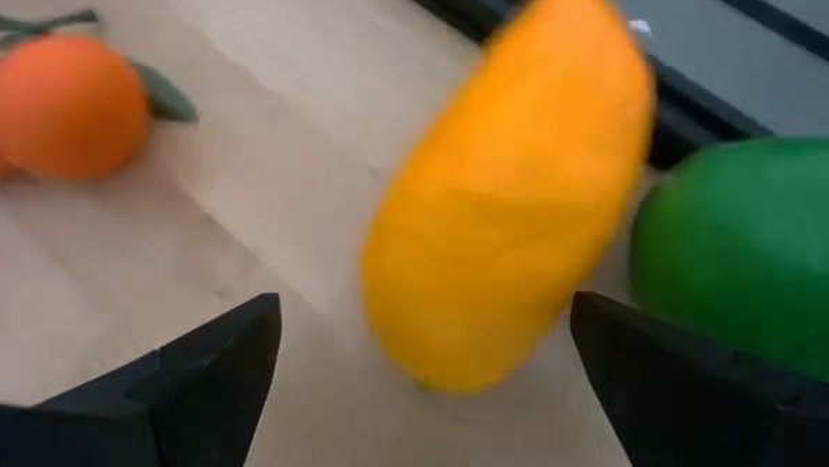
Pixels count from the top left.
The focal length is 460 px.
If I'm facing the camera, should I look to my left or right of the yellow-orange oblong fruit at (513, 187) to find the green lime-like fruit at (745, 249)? Left.
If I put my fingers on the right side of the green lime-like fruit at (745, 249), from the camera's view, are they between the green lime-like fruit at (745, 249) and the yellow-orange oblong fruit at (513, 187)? No.
